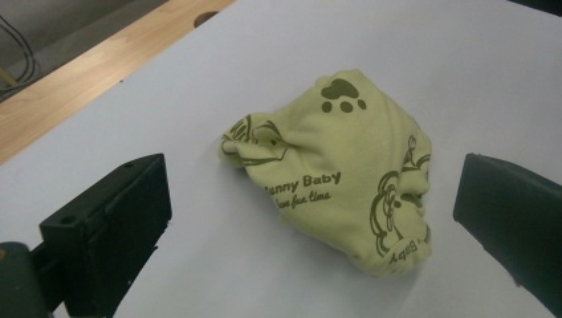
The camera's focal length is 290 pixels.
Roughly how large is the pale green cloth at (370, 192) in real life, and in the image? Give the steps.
Actual size: about 12.9 cm
Endpoints: (285, 106), (430, 253)
Size in pixels = sqrt((430 - 285)^2 + (253 - 106)^2) = 206 px
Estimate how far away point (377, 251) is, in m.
0.155
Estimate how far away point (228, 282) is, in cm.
20.4
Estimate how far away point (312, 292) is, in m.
0.201
